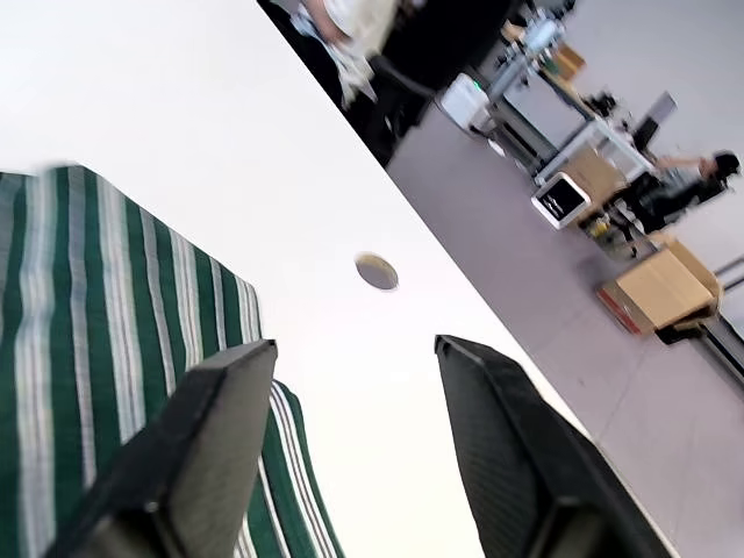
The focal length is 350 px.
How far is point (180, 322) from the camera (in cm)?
20.5
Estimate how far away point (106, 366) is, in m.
0.172
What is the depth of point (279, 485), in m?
0.190
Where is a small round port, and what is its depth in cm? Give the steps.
Position in the image: (376, 271)
Endpoints: (353, 259), (398, 282)
Size in the image = sqrt((398 - 353)^2 + (282 - 259)^2) = 51 px
True size ≈ 5.1 cm
Distance from the camera = focal length * true size / size in the image = 350 * 5.1 / 51 = 35.0 cm
